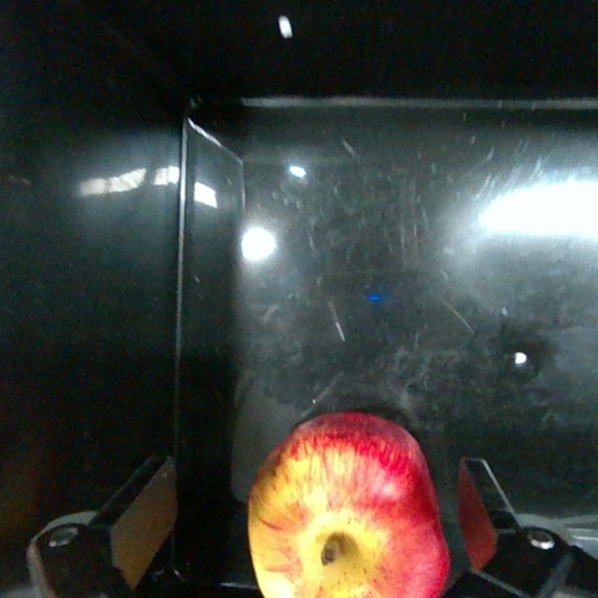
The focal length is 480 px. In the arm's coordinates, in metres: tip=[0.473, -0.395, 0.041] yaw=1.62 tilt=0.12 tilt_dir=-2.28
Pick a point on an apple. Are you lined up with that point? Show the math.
Apple: pixel (341, 510)
Spot straight below the gripper: (317, 486)
Error right in the picture ~ 0.010 m
Error up in the picture ~ 0.001 m
Picture right, in the arm's axes = (cos(yaw), sin(yaw)) = (cos(1.62), sin(1.62)) = (-0.049, 0.999)
Picture up, in the arm's axes = (-sin(yaw), cos(yaw)) = (-0.999, -0.049)
Move = error right * picture right + error up * picture up = 0.010 * (-0.049, 0.999) + 0.001 * (-0.999, -0.049) = (-0.001, 0.010) m
Target = tip + move = (0.473, -0.395) + (-0.001, 0.010) = (0.472, -0.385) m
Length of the move = sqrt((-0.001)**2 + 0.010**2) = 0.010 m
Lined up (within 0.02 m)? 0.010 < 0.02, so yes
